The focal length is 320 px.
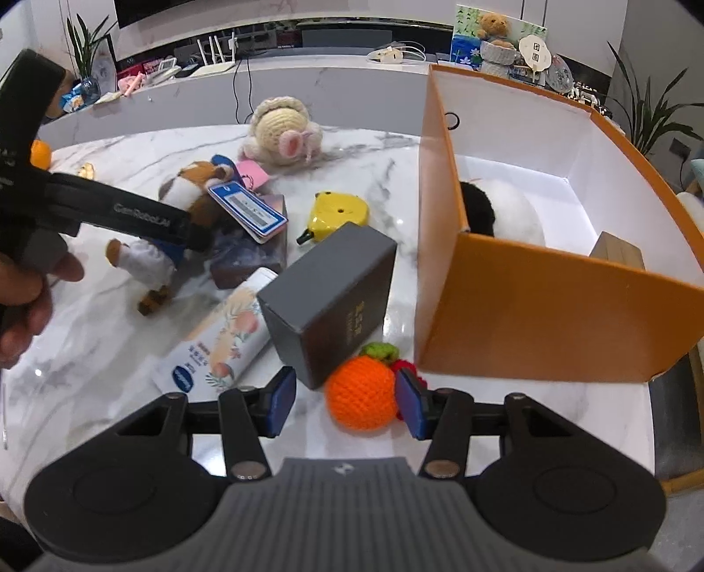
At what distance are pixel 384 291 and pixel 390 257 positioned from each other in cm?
2.9

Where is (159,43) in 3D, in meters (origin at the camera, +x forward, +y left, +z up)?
(1.131, 0.986, 1.340)

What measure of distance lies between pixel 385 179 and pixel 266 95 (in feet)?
3.685

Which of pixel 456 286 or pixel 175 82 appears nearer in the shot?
pixel 456 286

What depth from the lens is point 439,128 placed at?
0.188m

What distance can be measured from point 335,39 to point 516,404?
1786mm

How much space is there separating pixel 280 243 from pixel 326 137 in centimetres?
23.3

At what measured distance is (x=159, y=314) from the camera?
0.235 meters

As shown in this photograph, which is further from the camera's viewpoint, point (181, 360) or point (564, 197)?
point (564, 197)

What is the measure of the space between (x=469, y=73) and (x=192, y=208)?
31.3 cm

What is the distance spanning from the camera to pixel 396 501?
1.87 inches

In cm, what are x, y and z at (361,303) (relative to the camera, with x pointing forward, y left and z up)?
(17.3, -0.8, -0.3)

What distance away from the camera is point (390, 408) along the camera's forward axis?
15.1 cm

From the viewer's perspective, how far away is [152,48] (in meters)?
1.152

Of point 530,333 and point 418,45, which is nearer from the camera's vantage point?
point 530,333

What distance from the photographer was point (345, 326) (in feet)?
0.566

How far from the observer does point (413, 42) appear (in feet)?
3.594

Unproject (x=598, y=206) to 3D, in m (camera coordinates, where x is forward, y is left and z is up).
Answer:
(0.283, -0.285, 0.103)

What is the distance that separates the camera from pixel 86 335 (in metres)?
0.222

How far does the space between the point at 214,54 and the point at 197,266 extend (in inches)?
58.04

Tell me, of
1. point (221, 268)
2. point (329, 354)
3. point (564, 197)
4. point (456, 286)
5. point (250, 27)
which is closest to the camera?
point (456, 286)

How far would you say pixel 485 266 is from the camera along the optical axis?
123mm

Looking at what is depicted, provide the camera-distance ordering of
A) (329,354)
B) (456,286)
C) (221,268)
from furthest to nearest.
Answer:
(221,268) > (329,354) > (456,286)
